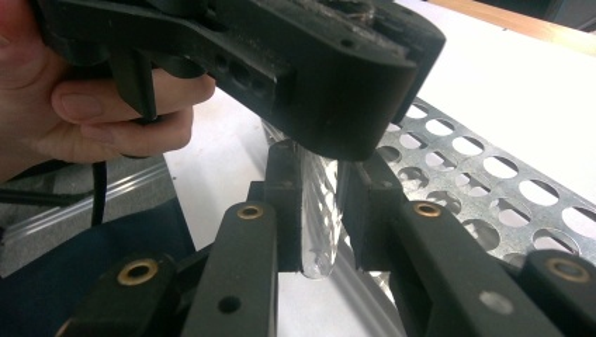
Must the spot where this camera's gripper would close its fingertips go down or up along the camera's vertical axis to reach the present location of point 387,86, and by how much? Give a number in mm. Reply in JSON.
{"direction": "up", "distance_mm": 21}

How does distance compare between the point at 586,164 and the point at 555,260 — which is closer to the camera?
the point at 555,260

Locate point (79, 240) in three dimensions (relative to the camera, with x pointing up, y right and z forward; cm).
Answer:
(-7.8, -23.3, 32.4)

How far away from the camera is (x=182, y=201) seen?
0.29 metres

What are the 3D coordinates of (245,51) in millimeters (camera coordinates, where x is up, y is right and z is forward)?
(24, -11, 62)

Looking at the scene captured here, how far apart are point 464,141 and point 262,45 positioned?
0.596 feet

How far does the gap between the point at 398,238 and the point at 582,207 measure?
13.9 cm

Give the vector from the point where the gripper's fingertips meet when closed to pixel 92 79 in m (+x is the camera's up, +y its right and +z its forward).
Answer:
(0.041, -0.089, 0.005)

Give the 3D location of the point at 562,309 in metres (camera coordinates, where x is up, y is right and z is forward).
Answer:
(-0.024, 0.046, 0.052)

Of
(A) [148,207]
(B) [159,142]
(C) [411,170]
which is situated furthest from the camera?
(A) [148,207]

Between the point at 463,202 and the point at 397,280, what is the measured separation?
0.11m

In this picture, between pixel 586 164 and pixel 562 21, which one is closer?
pixel 586 164

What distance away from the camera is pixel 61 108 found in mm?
112

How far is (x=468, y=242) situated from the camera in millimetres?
63

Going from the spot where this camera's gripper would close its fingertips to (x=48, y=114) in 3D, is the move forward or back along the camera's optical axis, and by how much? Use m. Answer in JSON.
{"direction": "forward", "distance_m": 0.022}

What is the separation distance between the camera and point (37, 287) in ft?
0.94

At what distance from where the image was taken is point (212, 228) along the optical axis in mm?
263

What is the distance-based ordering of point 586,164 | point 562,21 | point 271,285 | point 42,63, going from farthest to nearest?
point 562,21 > point 586,164 > point 42,63 > point 271,285

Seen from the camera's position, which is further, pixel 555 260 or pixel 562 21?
pixel 562 21

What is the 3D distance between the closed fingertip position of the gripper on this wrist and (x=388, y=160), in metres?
0.10

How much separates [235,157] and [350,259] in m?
0.16

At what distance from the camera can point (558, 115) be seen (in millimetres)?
305

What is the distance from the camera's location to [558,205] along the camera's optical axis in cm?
15.6

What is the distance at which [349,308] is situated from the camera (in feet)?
0.67

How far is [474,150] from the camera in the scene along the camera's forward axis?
0.20 metres

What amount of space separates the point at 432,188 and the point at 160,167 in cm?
128.6

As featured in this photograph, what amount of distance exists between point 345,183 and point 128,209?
1.25 meters
